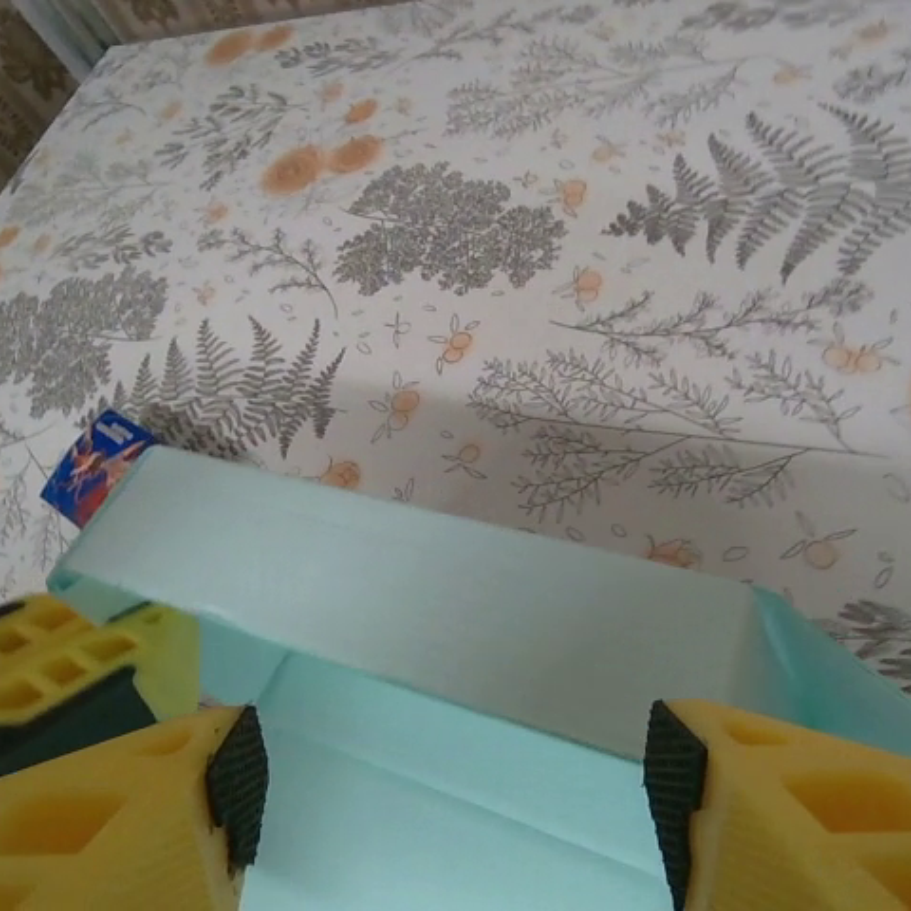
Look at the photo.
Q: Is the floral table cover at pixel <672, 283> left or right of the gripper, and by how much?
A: Right 9.4 centimeters.
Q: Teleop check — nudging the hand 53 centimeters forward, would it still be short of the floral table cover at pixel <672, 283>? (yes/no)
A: No.
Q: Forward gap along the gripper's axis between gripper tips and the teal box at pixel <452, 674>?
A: 3.5 centimeters.
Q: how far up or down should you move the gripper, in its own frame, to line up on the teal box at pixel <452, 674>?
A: Down 2.1 centimeters.
